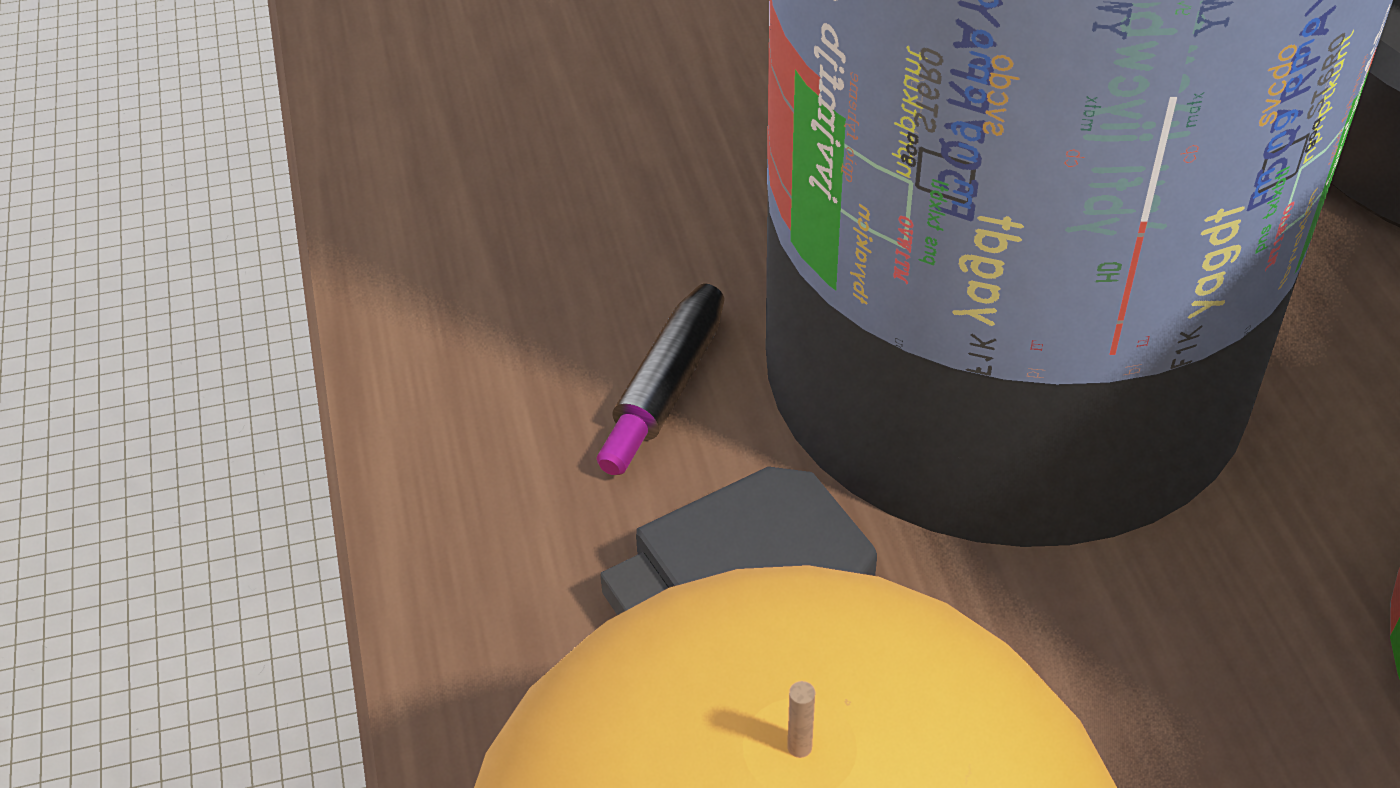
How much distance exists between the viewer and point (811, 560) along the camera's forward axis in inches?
10.18

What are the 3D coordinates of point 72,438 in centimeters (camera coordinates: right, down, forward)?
(-55.5, 3.9, 146.2)

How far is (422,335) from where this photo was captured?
310 mm

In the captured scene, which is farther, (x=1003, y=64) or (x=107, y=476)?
(x=107, y=476)

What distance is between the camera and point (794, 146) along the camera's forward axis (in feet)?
0.807

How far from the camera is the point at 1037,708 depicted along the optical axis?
18.0cm

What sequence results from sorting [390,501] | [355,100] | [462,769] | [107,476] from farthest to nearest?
[107,476] > [355,100] > [390,501] > [462,769]

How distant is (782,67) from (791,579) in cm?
8.7

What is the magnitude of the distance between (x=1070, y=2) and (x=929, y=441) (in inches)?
3.34

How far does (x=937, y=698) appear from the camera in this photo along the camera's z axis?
17.2 centimetres

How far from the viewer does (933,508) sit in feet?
0.892

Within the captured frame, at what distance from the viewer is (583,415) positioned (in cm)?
29.5

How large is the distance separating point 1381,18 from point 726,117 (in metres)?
0.158

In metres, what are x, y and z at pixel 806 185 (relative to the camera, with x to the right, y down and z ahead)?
(0.016, -0.031, 0.246)

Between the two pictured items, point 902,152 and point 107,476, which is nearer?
point 902,152

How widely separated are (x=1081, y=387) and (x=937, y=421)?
24 mm

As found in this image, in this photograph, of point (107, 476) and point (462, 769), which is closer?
point (462, 769)

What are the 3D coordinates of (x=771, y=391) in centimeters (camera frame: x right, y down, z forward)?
(1.3, 0.0, 29.8)

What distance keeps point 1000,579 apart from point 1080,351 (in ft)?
0.157

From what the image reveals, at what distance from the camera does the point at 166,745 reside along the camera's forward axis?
125.2cm

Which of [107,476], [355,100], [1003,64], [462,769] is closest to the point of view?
[1003,64]

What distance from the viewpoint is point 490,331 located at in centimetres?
31.0
